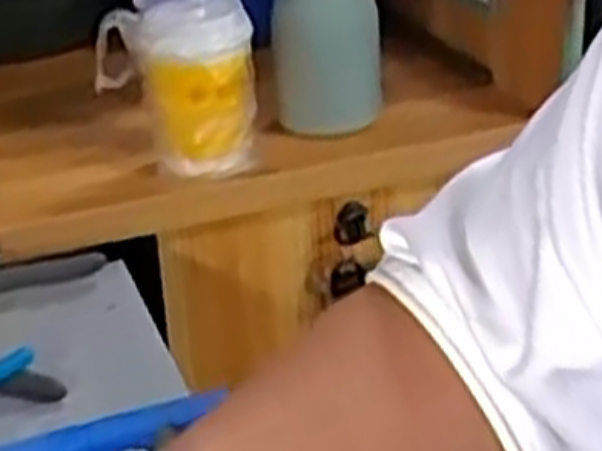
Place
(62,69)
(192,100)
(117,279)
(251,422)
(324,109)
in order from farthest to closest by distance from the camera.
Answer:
1. (62,69)
2. (324,109)
3. (192,100)
4. (117,279)
5. (251,422)

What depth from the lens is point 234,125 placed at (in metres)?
0.848

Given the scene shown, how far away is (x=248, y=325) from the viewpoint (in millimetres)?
907

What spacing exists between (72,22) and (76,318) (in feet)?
1.722

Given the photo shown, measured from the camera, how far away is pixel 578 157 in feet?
1.111

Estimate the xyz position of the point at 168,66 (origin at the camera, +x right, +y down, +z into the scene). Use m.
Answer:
(-0.091, -0.109, 0.810)

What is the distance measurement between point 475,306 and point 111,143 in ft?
1.969

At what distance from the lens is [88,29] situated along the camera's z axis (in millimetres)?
1157

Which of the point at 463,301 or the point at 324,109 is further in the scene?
the point at 324,109

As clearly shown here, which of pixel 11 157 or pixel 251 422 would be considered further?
pixel 11 157

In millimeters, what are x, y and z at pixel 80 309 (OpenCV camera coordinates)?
(-134, 51, 714)

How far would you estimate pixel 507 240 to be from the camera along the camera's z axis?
1.237 ft

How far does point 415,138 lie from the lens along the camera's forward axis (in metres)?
0.915

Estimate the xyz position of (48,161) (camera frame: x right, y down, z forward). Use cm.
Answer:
(-19.8, -5.0, 91.9)

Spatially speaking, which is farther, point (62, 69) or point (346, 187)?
point (62, 69)

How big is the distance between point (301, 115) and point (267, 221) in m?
0.088

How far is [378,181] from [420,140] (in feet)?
0.153

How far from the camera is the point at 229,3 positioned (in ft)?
2.676

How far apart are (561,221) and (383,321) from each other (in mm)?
86

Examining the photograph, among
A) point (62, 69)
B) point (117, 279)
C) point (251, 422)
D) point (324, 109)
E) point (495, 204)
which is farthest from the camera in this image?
point (62, 69)

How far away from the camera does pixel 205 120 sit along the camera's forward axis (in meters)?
0.836

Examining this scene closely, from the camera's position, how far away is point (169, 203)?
84.3 cm

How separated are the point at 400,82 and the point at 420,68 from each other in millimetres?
24
